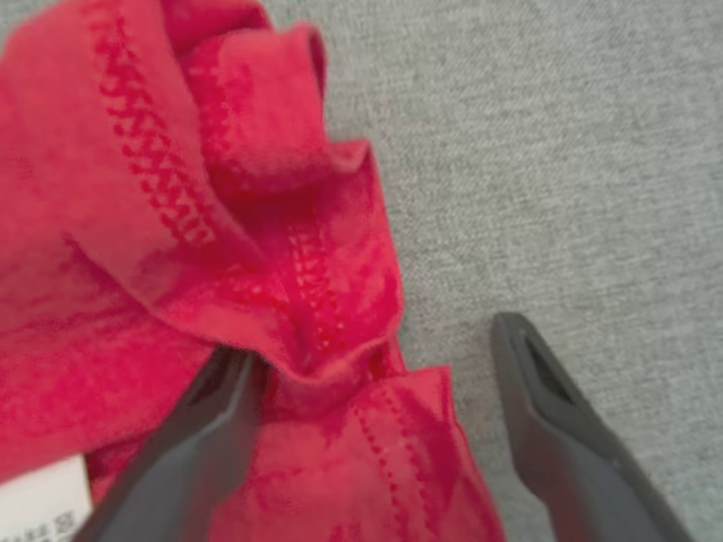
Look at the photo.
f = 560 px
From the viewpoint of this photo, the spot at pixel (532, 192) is 4.2 in away.
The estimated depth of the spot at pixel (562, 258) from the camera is 4.1 in.
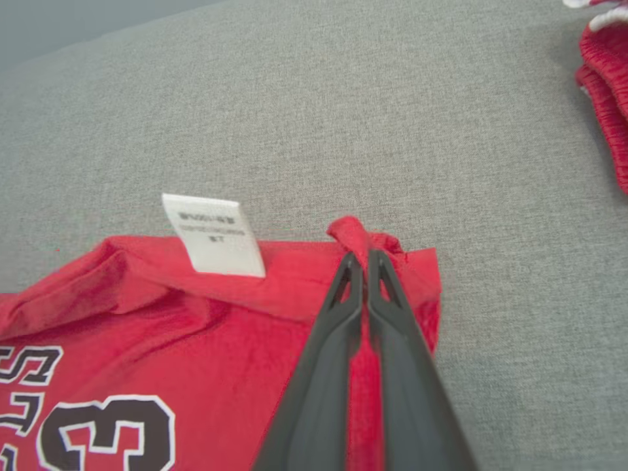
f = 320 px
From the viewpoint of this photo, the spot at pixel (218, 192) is 8.2 in away.
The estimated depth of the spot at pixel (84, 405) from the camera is 7.3 in.
